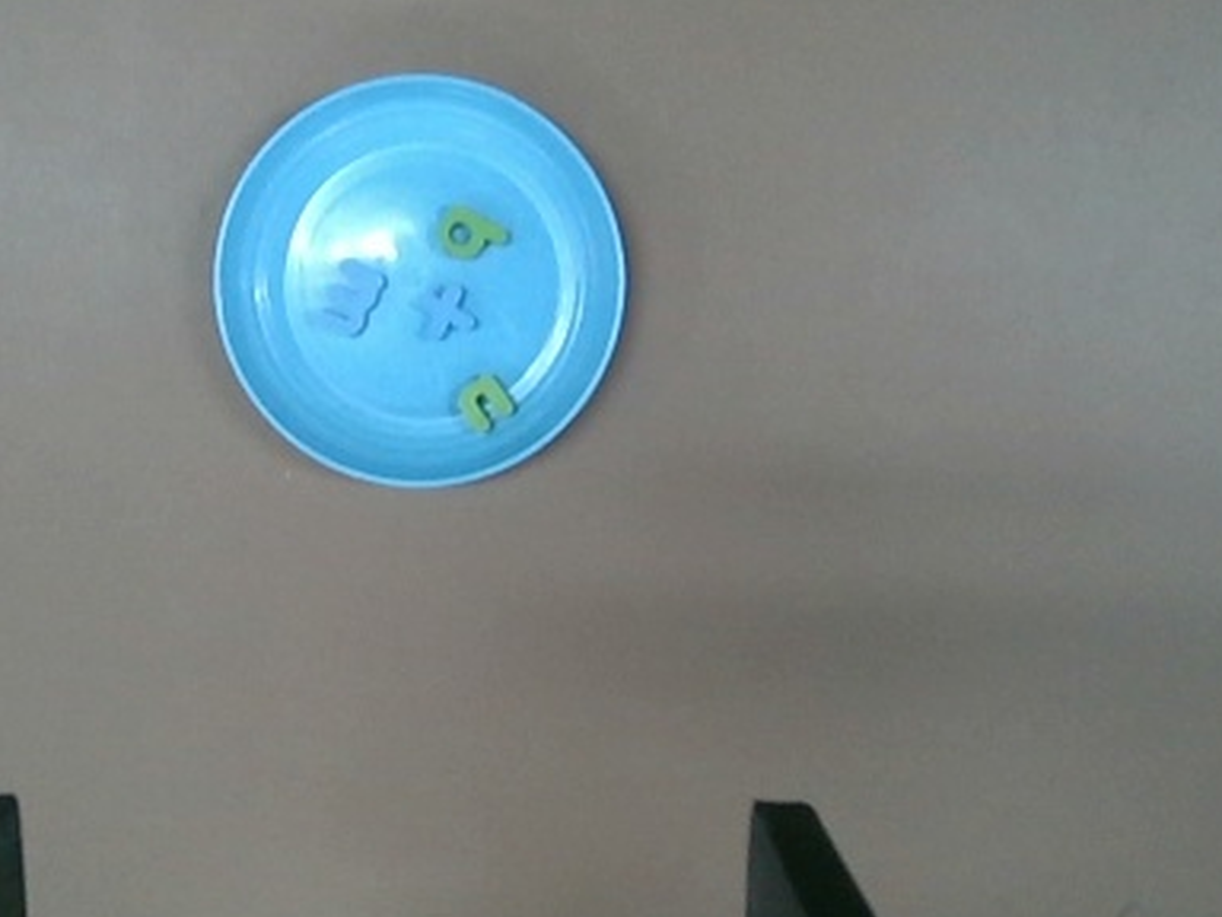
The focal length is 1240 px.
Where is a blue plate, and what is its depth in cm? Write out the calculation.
Position in the image: (389, 167)
Edge pixels: (214, 281), (628, 281)
Span in the image = 628 − 214 = 414 px
Real span ≈ 20.2 cm
Depth = focal length × real span ÷ span in the image = 1240 × 20.2 ÷ 414 = 60.5 cm
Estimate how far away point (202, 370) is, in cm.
62.7
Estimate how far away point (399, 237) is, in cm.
61.4
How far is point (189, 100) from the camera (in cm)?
61.7
